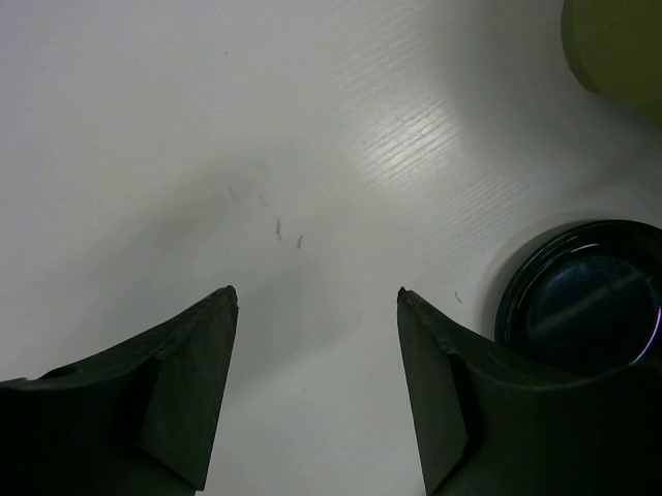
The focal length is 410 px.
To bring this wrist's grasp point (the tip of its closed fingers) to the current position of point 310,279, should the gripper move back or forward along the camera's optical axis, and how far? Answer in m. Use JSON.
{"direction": "forward", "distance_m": 0.136}

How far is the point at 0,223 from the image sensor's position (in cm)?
27.4

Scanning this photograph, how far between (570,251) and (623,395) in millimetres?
264

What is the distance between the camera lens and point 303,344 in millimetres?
295

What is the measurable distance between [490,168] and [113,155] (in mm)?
252

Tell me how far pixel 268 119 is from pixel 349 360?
7.02 inches

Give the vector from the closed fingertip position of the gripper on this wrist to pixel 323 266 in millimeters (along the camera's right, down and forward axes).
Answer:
(-1, -6, 135)

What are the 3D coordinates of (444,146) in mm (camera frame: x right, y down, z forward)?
(73, -68, 270)

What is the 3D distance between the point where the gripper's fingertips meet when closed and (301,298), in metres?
0.141

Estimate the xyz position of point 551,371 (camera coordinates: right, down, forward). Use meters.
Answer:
(0.042, 0.024, 0.078)

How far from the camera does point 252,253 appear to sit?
0.922 feet

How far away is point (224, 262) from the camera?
0.925 feet

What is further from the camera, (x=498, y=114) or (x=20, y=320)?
(x=20, y=320)

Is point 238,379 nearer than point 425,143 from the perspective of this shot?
No

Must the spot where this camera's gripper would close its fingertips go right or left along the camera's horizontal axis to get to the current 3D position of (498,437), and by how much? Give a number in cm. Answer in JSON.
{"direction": "right", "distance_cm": 3.3}

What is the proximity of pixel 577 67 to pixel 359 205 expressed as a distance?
16.3 centimetres

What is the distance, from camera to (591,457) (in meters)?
0.047

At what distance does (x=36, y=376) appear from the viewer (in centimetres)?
29.5

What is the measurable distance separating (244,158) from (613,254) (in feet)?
0.854

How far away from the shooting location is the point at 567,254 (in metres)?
0.273

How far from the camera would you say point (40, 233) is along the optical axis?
0.275 metres

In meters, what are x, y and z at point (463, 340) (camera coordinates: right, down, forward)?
(0.031, 0.022, 0.096)

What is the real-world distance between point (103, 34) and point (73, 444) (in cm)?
27.7

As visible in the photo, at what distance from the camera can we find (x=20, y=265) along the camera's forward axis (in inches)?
10.99

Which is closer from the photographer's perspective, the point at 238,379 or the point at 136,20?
the point at 136,20
